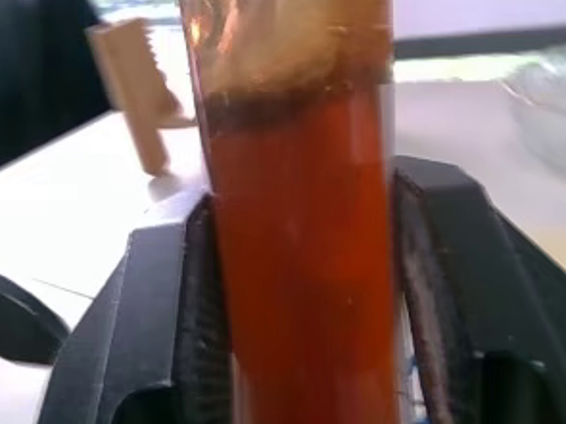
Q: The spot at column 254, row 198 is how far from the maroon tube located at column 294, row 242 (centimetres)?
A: 0.7 cm.
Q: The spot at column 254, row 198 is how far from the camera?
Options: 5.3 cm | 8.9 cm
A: 8.9 cm
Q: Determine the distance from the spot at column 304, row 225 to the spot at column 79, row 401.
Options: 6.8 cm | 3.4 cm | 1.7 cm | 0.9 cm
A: 3.4 cm
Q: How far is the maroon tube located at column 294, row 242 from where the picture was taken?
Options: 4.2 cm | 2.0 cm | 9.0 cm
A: 9.0 cm
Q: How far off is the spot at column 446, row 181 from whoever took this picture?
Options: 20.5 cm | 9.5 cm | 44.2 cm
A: 9.5 cm
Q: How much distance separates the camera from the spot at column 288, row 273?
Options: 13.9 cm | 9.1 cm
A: 9.1 cm
